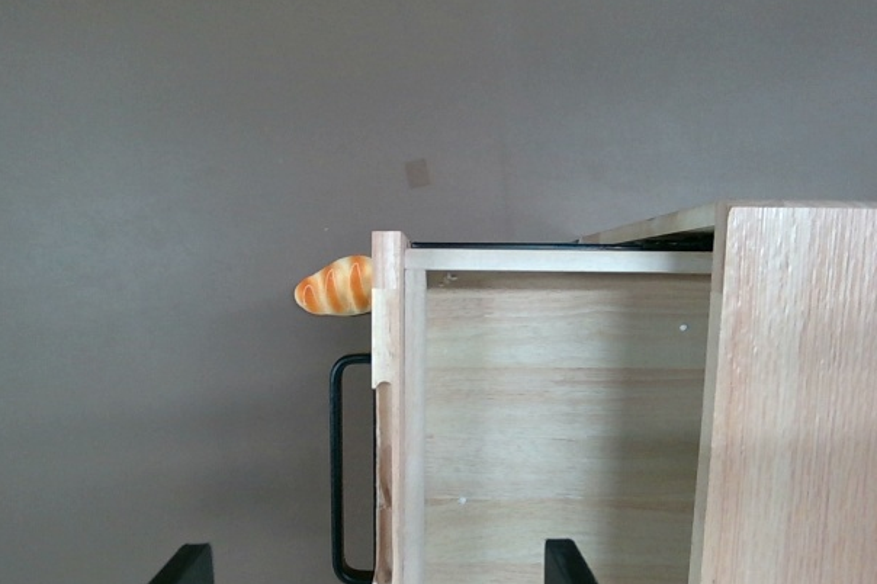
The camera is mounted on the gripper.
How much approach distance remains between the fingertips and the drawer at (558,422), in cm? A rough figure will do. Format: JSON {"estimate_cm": 26}
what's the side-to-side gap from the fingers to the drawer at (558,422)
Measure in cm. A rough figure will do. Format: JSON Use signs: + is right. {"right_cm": 12}
